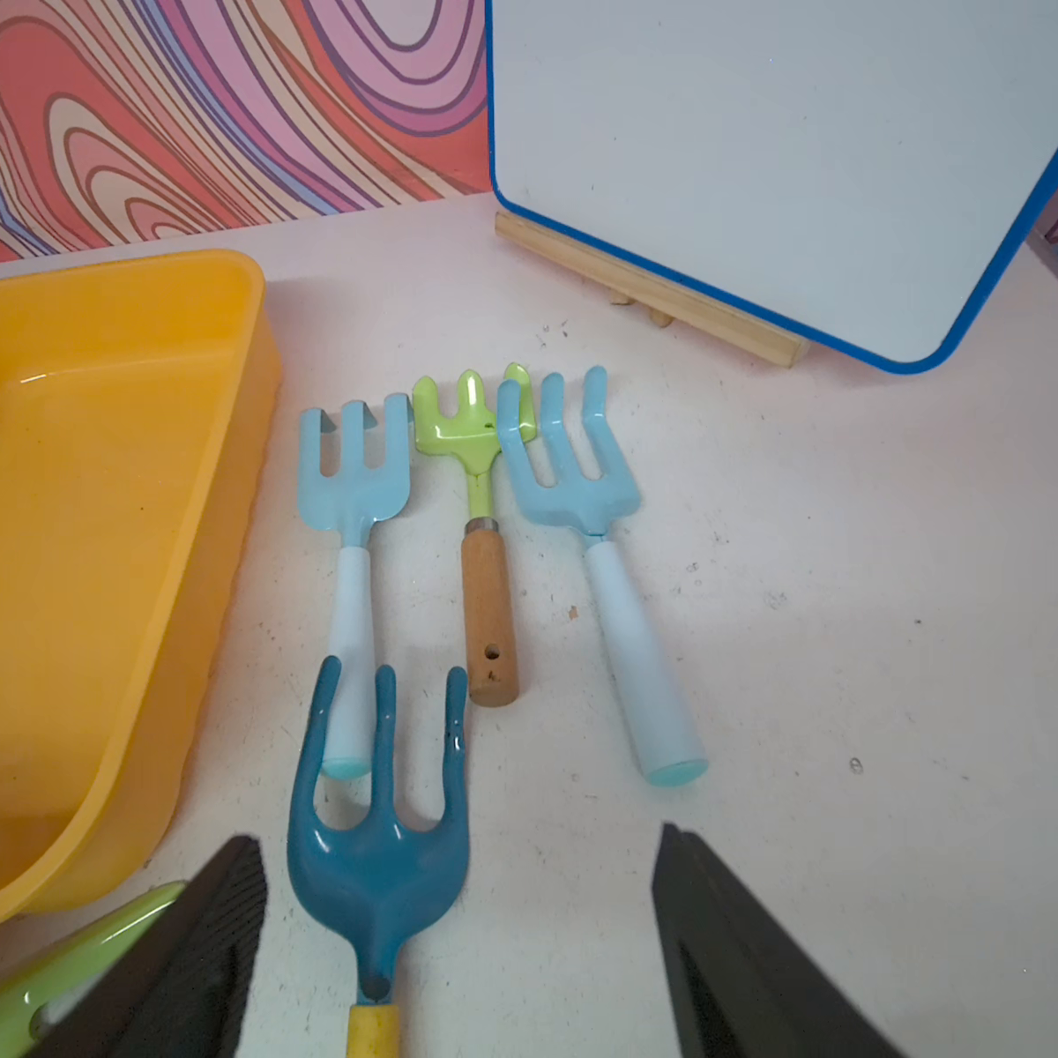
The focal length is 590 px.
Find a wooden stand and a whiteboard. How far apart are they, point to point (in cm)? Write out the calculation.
Wooden stand: pixel (634, 284), depth ≈ 35.9 cm
Whiteboard: pixel (816, 156), depth ≈ 26.5 cm
Gap across the image ≈ 5.9 cm
Depth gap = 35.9 − 26.5 = 9.4 cm
Distance = √(gap across the image² + depth gap²) = √(5.9² + 9.4²) = 11.1 cm
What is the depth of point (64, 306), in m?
0.406
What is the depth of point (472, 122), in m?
0.501
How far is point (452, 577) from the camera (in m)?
0.312
